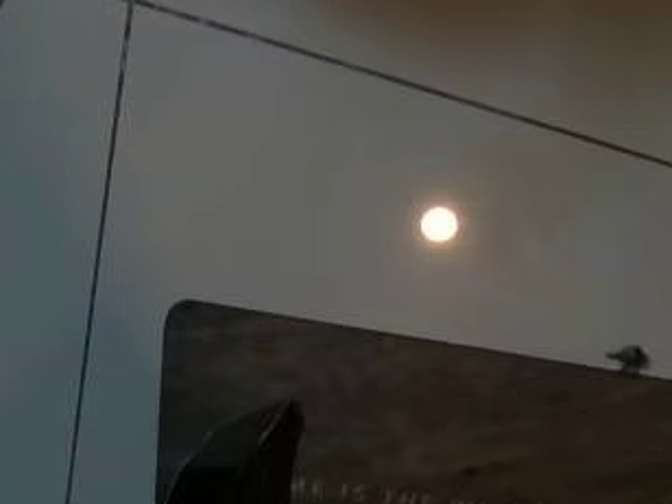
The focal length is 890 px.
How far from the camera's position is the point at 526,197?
62.0 centimetres

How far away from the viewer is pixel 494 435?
0.73 metres

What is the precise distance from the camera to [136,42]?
23.54 inches

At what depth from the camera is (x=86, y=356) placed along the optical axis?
0.73 meters

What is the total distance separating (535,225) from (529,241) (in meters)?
0.01

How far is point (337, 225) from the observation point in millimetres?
645

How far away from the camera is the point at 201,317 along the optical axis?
0.70 meters

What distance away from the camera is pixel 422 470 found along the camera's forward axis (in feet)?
2.46

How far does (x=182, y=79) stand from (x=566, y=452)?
0.43 m

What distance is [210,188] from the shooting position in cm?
64.4

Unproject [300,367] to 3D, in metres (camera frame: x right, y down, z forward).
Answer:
(-0.028, 0.092, 0.711)

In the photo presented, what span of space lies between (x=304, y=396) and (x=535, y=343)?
193 mm

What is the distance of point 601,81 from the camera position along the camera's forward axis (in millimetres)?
574

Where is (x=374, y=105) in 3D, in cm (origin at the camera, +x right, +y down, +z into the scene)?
(2.6, -9.8, 59.9)

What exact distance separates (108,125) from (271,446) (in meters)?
0.56

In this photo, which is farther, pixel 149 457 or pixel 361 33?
pixel 149 457

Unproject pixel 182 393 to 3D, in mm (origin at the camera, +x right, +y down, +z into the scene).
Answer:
(-124, 116, 738)

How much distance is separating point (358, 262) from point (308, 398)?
0.444 ft

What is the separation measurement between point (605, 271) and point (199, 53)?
326 millimetres
